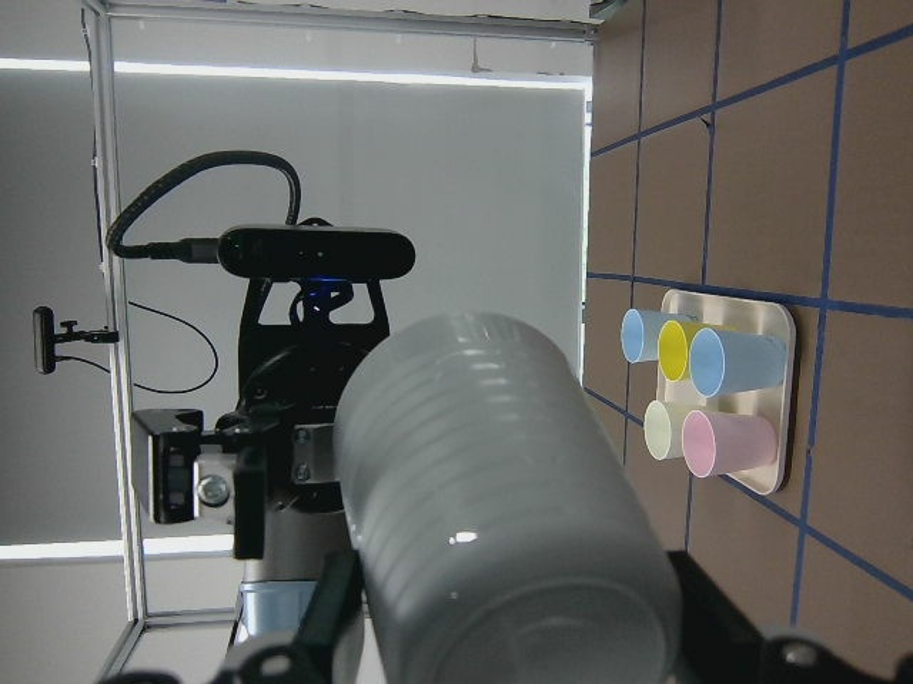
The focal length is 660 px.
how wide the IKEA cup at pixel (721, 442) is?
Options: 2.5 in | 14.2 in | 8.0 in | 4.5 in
2.5 in
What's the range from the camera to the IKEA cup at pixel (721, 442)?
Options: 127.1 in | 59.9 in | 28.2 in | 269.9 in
28.2 in
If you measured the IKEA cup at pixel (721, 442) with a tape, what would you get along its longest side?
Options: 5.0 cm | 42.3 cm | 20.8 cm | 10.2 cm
10.2 cm
